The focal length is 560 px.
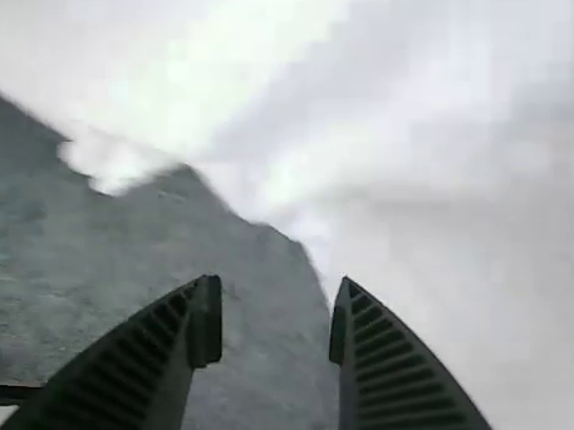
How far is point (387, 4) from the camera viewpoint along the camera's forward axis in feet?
0.507

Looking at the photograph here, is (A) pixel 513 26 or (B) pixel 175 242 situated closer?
(A) pixel 513 26

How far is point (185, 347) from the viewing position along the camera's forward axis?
11.2 centimetres

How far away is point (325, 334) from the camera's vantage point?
0.730 feet

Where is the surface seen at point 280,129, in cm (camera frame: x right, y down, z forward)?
(-0.2, -2.7, 17.5)

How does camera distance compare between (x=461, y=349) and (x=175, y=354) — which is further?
(x=461, y=349)

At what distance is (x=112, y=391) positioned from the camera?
0.302 feet

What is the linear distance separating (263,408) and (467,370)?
87 mm

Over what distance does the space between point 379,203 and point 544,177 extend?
0.168 feet

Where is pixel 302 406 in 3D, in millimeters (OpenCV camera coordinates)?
(6, 83, 247)

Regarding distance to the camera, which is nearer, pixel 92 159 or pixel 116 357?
pixel 116 357

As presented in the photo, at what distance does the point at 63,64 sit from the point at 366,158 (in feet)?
0.317

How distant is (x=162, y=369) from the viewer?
100 millimetres

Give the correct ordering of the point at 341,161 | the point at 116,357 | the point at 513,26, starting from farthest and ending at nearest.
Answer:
the point at 341,161 → the point at 513,26 → the point at 116,357

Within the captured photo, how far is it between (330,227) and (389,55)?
61 millimetres

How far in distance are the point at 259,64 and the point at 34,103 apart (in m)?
0.072

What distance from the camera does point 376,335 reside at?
11.2 cm

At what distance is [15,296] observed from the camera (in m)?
0.218

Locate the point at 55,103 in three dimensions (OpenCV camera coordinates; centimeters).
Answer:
(-7.2, -3.5, 17.2)

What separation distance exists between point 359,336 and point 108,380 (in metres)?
0.048

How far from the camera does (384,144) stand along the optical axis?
17.7 cm

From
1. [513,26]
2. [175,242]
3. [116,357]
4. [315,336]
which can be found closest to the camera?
[116,357]

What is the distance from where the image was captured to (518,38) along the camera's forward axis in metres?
0.159
